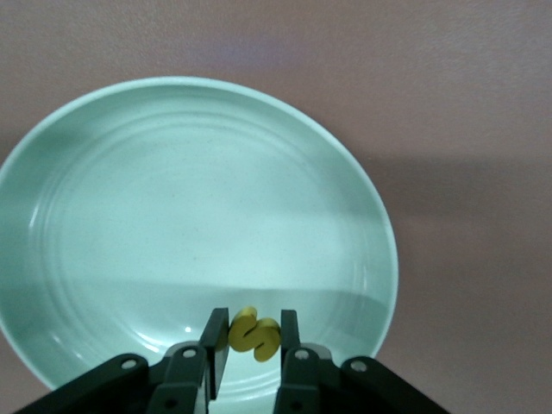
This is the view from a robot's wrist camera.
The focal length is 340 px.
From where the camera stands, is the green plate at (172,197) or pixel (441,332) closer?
The green plate at (172,197)
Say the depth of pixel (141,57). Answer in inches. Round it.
6 in
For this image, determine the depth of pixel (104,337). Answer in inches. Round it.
8 in
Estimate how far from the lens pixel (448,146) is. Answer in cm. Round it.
17 cm
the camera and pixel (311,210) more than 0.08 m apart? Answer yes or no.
Yes
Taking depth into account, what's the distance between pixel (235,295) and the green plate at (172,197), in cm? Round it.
6 cm
